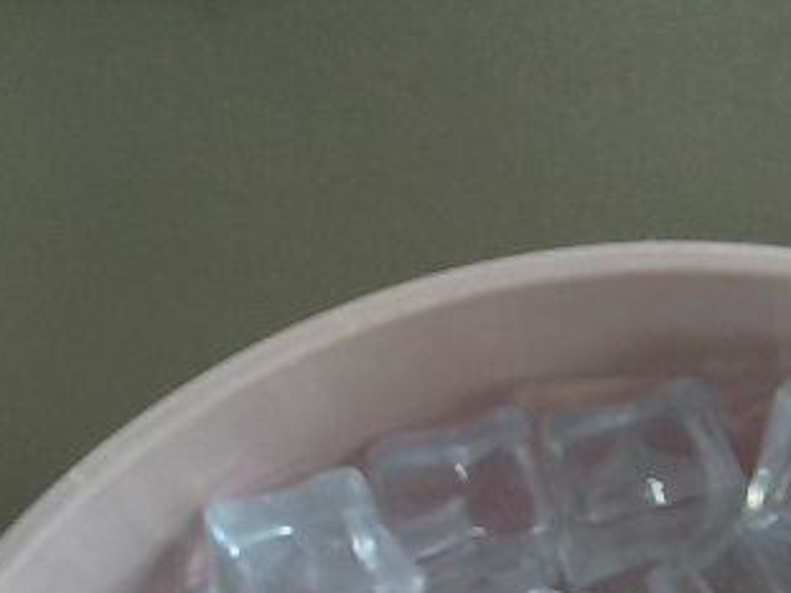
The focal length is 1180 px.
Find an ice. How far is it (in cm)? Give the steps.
Pixel: (644, 477)
Opposite edges: (557, 502), (734, 458)
Apparent size = sqrt((734 - 557)^2 + (502 - 458)^2) = 182 px
True size ≈ 2.5 cm
Depth = focal length * true size / apparent size = 1180 * 2.5 / 182 = 16.2 cm
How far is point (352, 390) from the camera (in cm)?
14.5
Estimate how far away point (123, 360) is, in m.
0.234
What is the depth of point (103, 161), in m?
0.238
